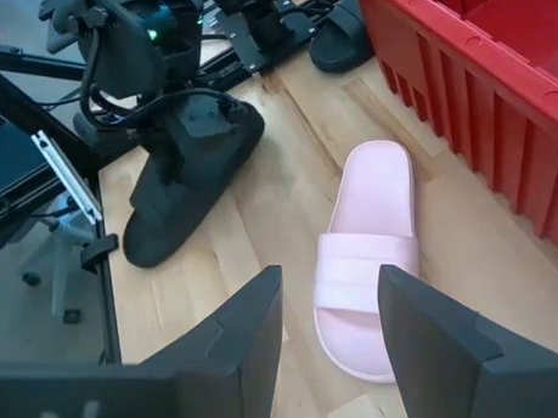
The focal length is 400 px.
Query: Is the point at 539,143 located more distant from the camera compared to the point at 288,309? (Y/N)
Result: N.
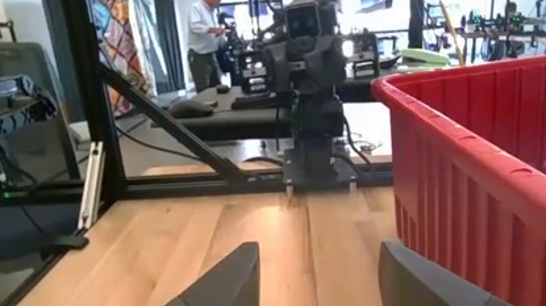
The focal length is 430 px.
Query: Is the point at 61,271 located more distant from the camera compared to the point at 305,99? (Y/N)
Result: N.
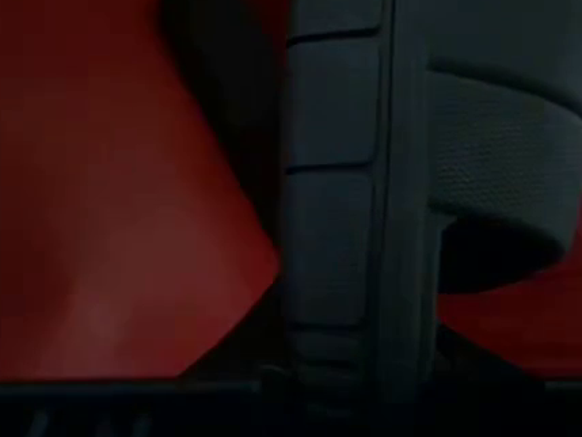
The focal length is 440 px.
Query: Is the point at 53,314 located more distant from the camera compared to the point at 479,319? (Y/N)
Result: N.
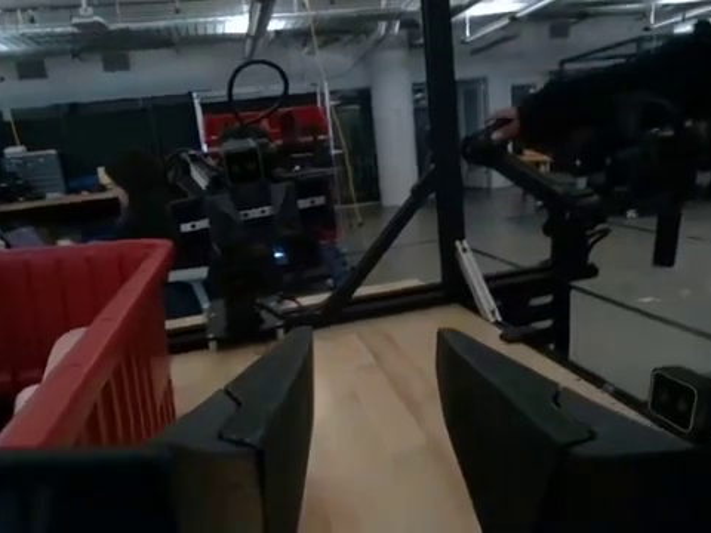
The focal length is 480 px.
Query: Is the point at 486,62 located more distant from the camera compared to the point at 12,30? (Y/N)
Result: Y.
